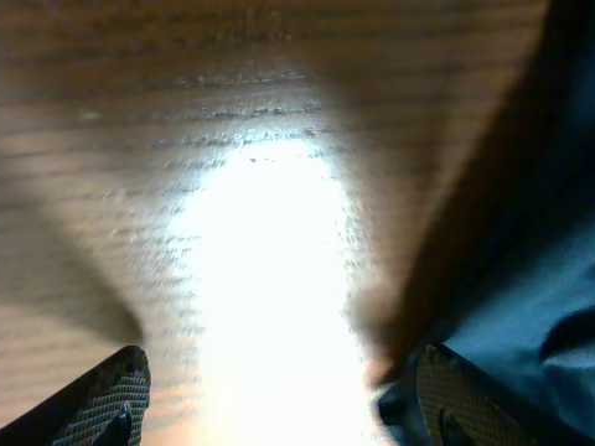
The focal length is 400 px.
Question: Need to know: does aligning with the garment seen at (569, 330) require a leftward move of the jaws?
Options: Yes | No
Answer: No

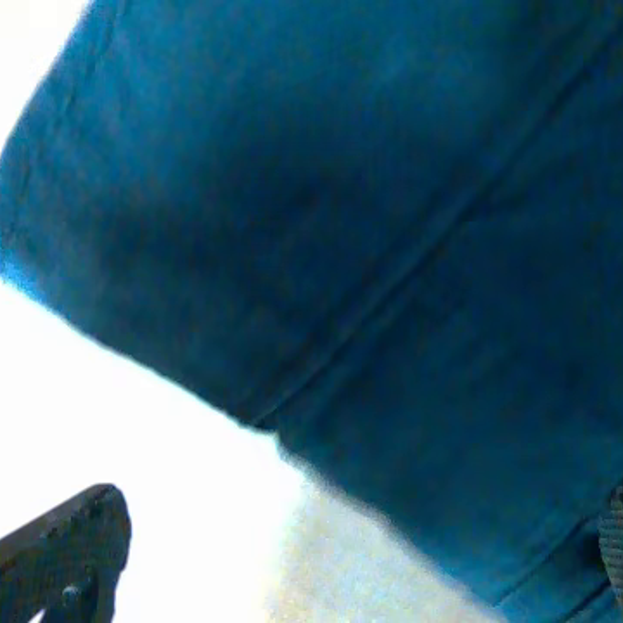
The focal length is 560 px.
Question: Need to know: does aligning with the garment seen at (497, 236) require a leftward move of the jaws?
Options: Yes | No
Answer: No

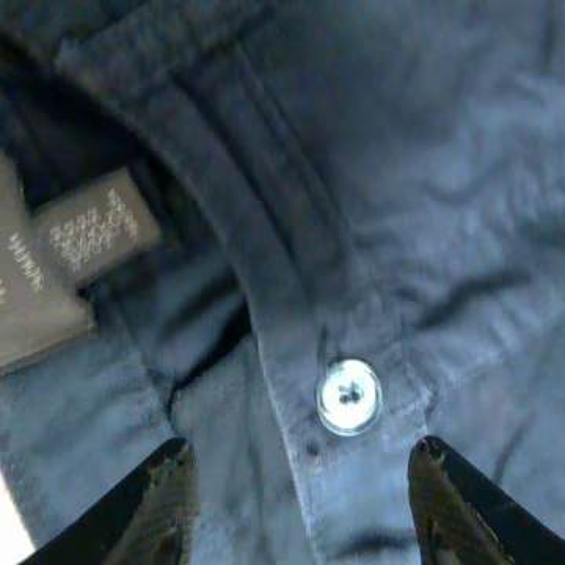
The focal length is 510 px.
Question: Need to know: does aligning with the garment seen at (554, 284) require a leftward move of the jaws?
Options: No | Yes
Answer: No

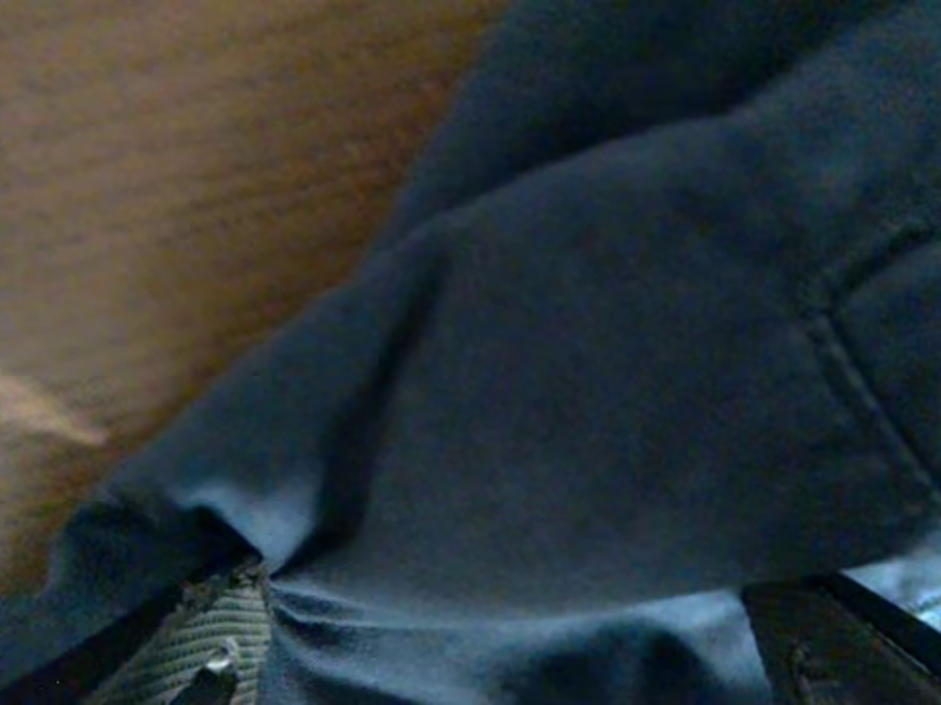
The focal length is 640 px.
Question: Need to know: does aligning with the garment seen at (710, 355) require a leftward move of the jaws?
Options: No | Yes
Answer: No

